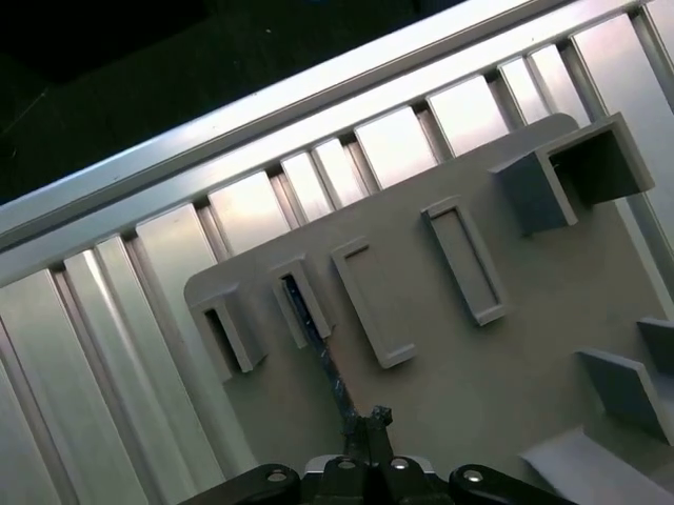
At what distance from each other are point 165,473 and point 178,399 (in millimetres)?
37

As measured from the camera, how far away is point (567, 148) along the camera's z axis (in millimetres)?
166

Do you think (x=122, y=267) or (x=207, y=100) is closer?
(x=122, y=267)

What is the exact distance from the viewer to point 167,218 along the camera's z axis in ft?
0.667

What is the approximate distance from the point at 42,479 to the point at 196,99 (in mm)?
949

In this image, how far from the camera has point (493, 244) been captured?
0.646ft

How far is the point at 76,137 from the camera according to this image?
3.255 feet

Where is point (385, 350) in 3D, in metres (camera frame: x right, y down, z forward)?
(0.023, 0.042, 0.187)

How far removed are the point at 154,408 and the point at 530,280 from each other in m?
0.191

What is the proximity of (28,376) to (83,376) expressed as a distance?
0.027 metres

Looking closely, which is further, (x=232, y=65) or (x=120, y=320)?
(x=232, y=65)

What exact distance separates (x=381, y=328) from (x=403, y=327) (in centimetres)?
1.0

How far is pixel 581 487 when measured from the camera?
16.2 cm

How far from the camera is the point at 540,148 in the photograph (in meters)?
0.161

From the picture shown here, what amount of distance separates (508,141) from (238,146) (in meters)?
0.130

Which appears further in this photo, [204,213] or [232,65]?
[232,65]

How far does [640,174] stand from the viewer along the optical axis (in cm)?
16.2

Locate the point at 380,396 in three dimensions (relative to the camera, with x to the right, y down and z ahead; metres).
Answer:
(0.021, 0.065, 0.197)

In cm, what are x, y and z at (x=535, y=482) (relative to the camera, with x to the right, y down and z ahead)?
(9.2, 10.3, 19.0)

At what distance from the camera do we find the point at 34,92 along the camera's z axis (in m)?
0.992

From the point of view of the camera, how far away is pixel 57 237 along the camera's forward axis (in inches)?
8.01
